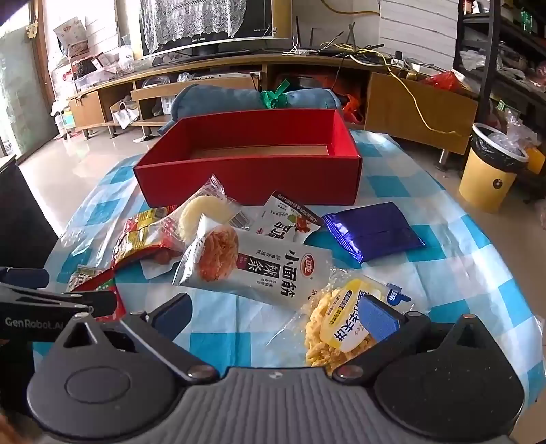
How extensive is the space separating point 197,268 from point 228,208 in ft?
0.247

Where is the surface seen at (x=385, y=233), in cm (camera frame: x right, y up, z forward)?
(12.2, 0.4, 26.4)

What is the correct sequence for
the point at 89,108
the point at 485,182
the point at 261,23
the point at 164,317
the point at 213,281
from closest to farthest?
the point at 164,317 < the point at 213,281 < the point at 485,182 < the point at 261,23 < the point at 89,108

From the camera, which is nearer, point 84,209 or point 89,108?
point 84,209

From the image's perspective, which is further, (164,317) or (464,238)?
(464,238)

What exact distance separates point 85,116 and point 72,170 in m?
0.445

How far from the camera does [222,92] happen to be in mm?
470

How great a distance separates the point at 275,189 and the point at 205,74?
90.5 centimetres

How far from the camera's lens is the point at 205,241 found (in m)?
0.212

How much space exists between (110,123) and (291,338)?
162.3cm

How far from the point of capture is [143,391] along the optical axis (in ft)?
0.144

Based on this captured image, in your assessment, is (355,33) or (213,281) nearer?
(213,281)

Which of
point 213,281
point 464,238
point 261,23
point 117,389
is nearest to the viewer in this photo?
point 117,389

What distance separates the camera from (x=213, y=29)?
86.4 cm

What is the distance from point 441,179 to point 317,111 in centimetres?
77.9

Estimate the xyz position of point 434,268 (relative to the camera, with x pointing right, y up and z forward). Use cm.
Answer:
(17.5, -3.5, 24.0)

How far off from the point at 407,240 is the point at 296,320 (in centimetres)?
15.4

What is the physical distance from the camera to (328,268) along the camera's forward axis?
23.9cm

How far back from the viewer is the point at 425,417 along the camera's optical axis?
3.5 cm

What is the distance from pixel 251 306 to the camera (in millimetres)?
227

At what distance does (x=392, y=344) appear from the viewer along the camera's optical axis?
68mm

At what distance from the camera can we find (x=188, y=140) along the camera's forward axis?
429 millimetres

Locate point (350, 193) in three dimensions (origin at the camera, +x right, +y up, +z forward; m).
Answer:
(0.091, 0.053, 0.297)
